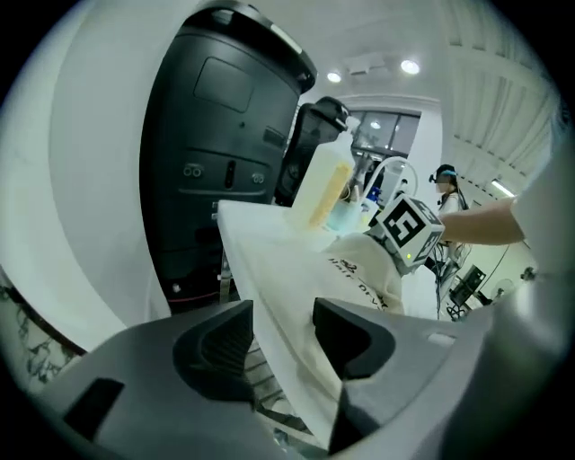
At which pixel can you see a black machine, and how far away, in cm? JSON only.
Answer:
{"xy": [225, 152], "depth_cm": 33.5}

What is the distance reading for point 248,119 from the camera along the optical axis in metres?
0.324

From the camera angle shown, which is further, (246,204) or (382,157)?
(382,157)

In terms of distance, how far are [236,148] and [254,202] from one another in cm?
21.2

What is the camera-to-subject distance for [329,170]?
26.5 cm

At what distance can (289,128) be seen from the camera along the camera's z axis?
0.466 m

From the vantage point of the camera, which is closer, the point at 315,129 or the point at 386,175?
the point at 315,129

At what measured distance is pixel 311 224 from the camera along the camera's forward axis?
0.331 m

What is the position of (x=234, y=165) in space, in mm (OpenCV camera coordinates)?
(-158, -197, 379)

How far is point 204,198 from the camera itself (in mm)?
360

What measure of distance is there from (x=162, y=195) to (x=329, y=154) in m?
0.421

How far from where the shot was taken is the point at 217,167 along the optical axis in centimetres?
34.4

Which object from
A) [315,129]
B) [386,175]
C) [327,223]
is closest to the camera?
[327,223]

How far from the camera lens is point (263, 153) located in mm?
432

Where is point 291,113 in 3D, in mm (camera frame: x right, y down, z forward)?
(20, -451, 430)

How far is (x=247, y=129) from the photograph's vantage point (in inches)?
13.41

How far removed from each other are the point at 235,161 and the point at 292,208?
23.2 centimetres

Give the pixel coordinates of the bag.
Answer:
(372, 269)

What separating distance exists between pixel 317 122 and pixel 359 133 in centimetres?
591.5
